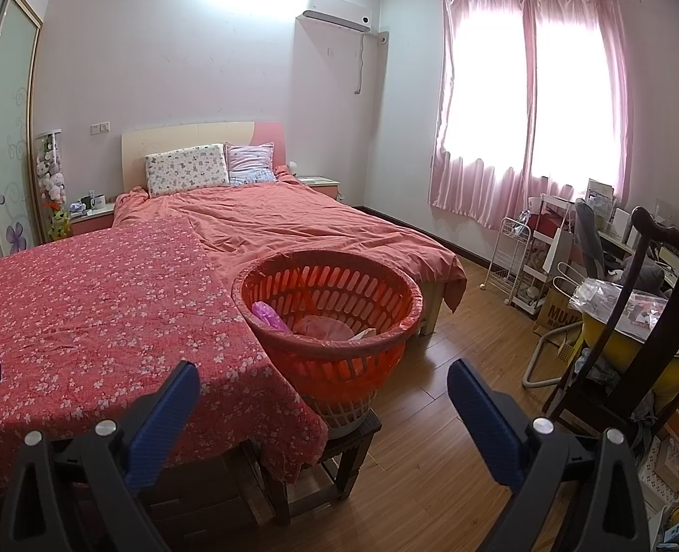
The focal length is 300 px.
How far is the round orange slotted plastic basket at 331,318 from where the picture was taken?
2.0 feet
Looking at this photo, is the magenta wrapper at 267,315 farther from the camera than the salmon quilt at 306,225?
no
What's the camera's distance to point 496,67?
6.0 feet
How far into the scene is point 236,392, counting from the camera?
0.9 feet
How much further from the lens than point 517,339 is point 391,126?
4.7 feet
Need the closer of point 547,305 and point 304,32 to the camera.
point 547,305
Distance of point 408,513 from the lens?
2.3 feet
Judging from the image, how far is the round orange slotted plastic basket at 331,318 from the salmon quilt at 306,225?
3.2 feet
